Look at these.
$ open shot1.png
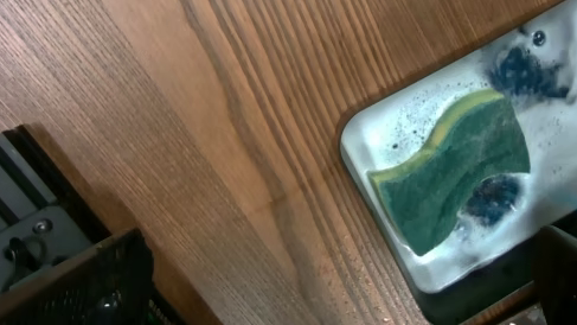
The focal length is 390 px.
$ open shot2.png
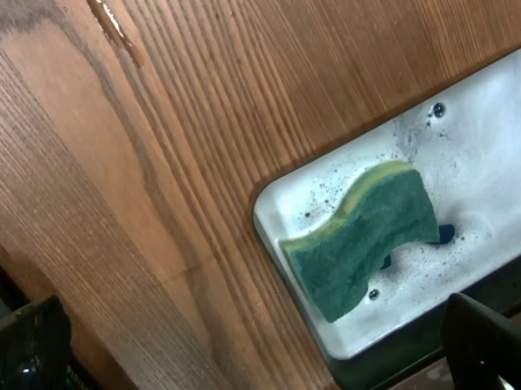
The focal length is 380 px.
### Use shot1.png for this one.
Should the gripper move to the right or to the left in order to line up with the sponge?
right

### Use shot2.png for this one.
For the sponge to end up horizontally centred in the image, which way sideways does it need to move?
left

